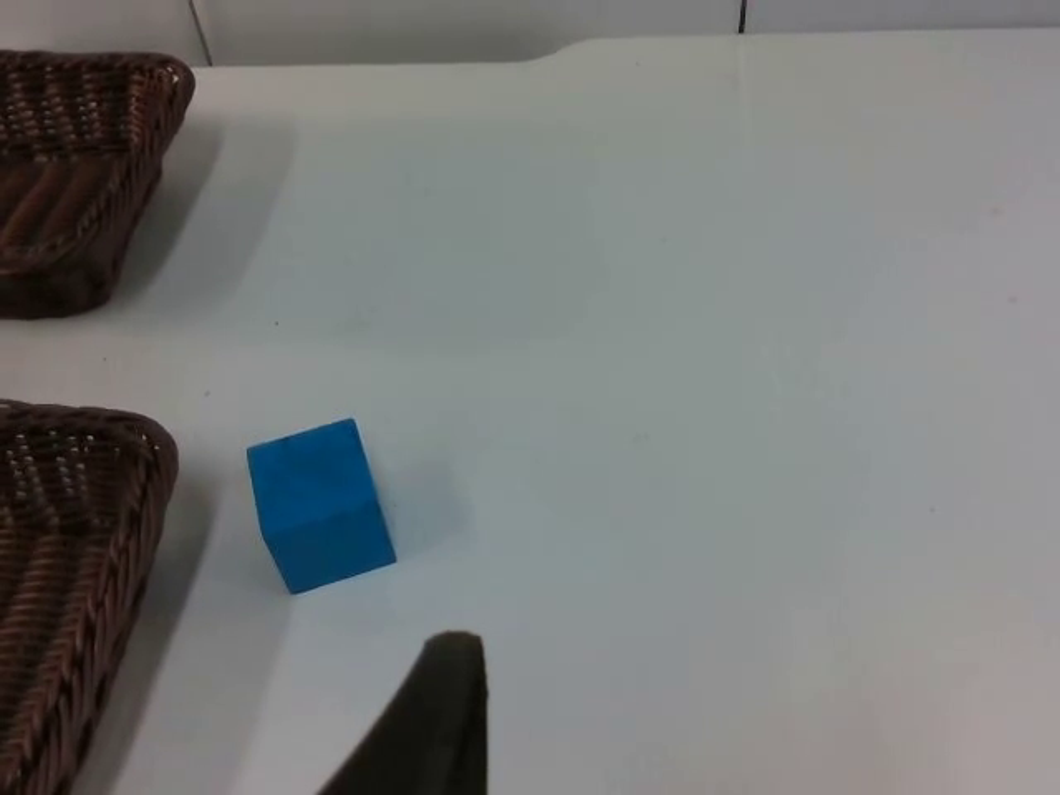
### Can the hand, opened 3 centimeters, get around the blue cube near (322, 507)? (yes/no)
no

